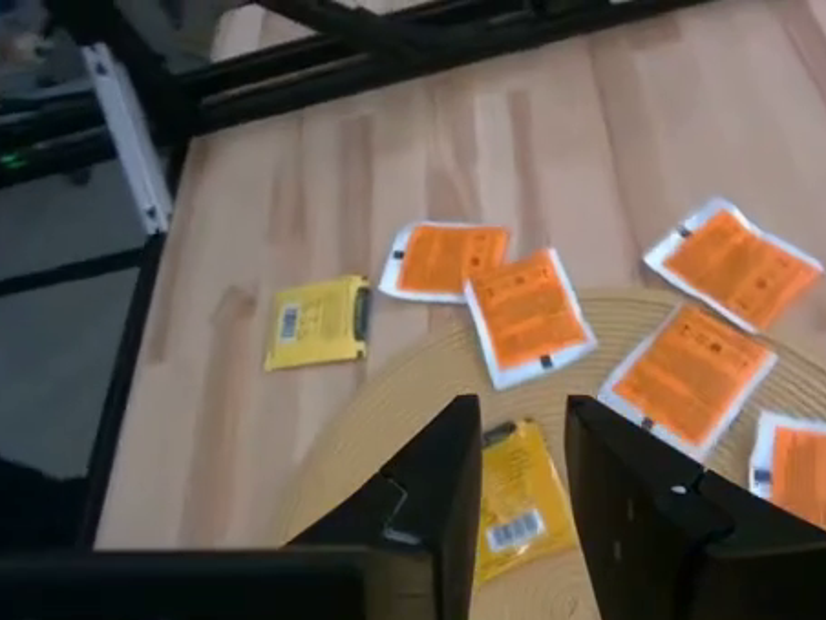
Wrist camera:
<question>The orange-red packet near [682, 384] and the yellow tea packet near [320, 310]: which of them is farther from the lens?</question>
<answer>the yellow tea packet</answer>
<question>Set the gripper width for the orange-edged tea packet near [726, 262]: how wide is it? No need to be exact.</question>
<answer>0.08 meters</answer>
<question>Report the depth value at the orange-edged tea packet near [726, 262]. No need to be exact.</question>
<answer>0.36 meters</answer>
